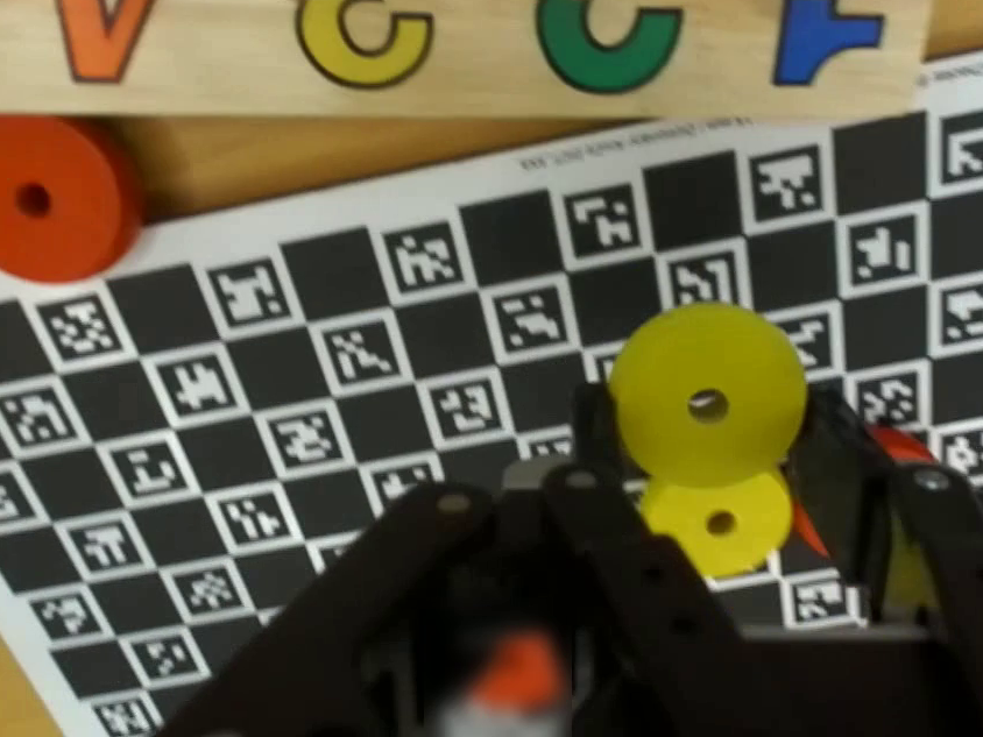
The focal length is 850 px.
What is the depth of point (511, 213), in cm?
18.4
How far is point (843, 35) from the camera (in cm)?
15.8
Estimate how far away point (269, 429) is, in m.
0.205
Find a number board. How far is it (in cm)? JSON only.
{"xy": [489, 39], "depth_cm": 15.7}
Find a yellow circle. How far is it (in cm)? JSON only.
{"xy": [704, 363], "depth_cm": 15.4}
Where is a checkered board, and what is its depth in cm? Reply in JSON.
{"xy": [407, 318], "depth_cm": 19.3}
